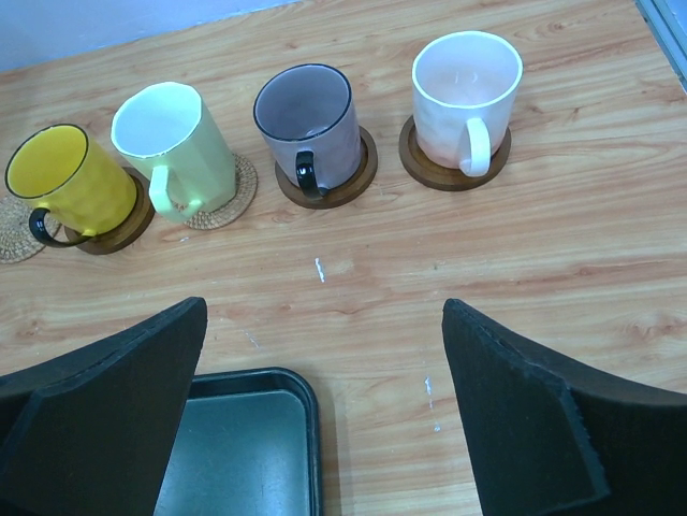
Give the 3D distance separating the tan coaster seen at column 19, row 246 and the dark brown coaster seen at column 435, row 176.
47.3cm
Grasp planning: width of the yellow cup?
8.8cm
Which is further off, the tan coaster seen at column 19, row 246 or the yellow cup?
The tan coaster
